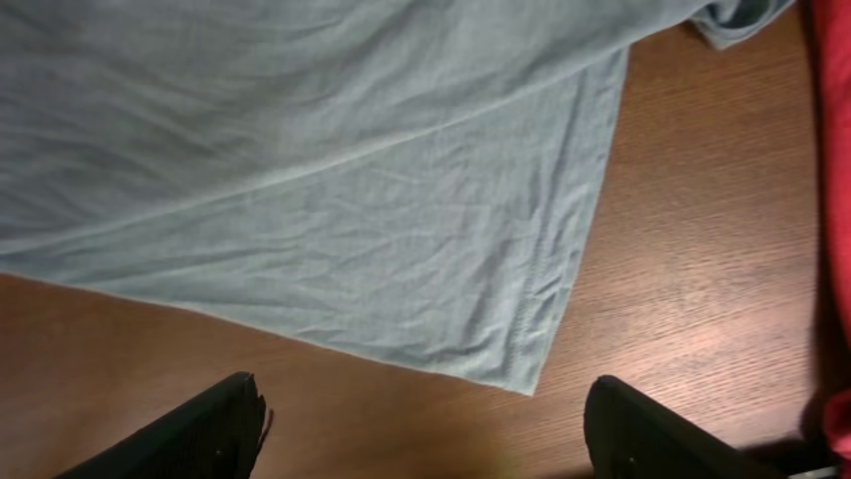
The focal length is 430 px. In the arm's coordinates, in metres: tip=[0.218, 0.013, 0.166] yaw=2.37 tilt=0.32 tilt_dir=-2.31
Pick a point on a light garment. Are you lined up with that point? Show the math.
Light garment: pixel (306, 168)
Going straight down, the gripper lands at: (426, 263)
Offset right in the picture ≈ -0.073 m
Offset up in the picture ≈ 0.058 m
Picture right, in the arm's axes = (cos(yaw), sin(yaw)) = (cos(2.37), sin(2.37)) = (-0.717, 0.697)
Picture up, in the arm's axes = (-sin(yaw), cos(yaw)) = (-0.697, -0.717)
Move = offset right × picture right + offset up × picture up = -0.073 × (-0.717, 0.697) + 0.058 × (-0.697, -0.717) = (0.012, -0.092) m
Goal = tip + move = (0.218, 0.013) + (0.012, -0.092) = (0.230, -0.079) m
Length of the move = √(0.012² + (-0.092)²) = 0.093 m
Lined up (within 0.02 m)? 0.093 ≥ 0.02, so no
